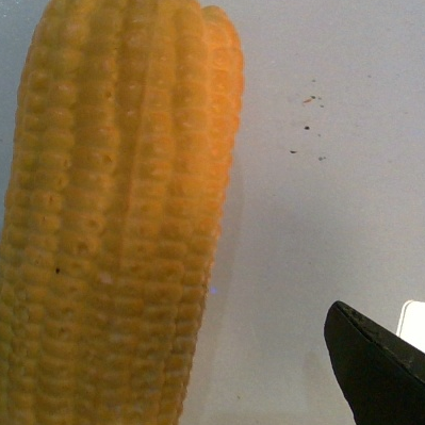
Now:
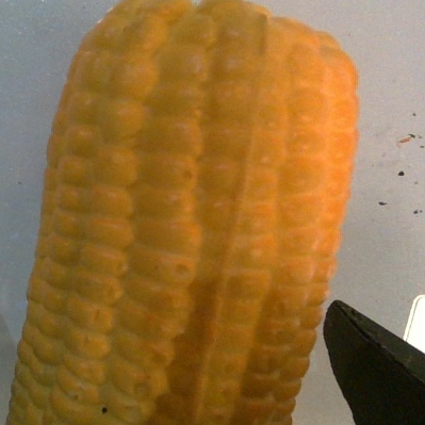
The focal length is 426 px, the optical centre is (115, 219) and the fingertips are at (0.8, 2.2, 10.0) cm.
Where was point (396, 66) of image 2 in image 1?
[295, 41]
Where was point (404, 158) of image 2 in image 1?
[307, 115]
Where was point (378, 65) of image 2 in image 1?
[281, 42]
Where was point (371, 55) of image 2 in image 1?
[273, 35]
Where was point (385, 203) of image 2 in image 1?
[296, 152]
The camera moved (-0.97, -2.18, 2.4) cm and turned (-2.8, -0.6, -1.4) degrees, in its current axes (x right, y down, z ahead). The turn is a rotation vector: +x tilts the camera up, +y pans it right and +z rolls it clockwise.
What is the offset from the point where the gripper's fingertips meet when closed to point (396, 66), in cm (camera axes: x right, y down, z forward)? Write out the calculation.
Same point in image 1: (295, 41)
Lens distortion: small
Without the rotation = (295, 41) rotated by (2.8, 0.6, 1.4) degrees = (309, 20)
Disparity in x = 309 - 396 = -87 px
Pixels from centre = 309 - 115 = 194 px
Depth = (focal length * move right - pixels from centre * move ahead) / disparity = (426 * (-0.97) - 194 * 2.4) / (-87) = (-413.22 - 465.6) / (-87) = -878.82 / (-87) = 10.1 cm
Right of the camera ~ 6.8 cm
Down from the camera ~ -3.7 cm
Offset = (right, down, depth) - fingertips = (6.8, -3.7, 10.1) - (0.8, 2.2, 10.0) = (6.0, -5.9, 0.1) cm
Would the fingertips close on that exact spot? no
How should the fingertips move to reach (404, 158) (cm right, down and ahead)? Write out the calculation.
Same point in image 1: (307, 115)
Lens distortion: small
Without the rotation = (307, 115) rotated by (2.8, 0.6, 1.4) degrees = (318, 97)
Disparity in x = 318 - 404 = -86 px
Pixels from centre = 318 - 115 = 203 px
Depth = (focal length * move right - pixels from centre * move ahead) / disparity = (426 * (-0.97) - 203 * 2.4) / (-86) = (-413.22 - 487.2) / (-86) = -900.42 / (-86) = 10.5 cm
Right of the camera = (x - centre x) * depth / focal length = (404 - 115) * 10.5 / 426 = 7.1 cm
Down from the camera = (y - centre y) * depth / focal length = (158 - 219) * 10.5 / 426 = -1.5 cm
Offset = (right, down, depth) - fingertips = (7.1, -1.5, 10.5) - (0.8, 2.2, 10.0) = (6.3, -3.7, 0.5) cm
Would the fingertips close on that exact spot? no
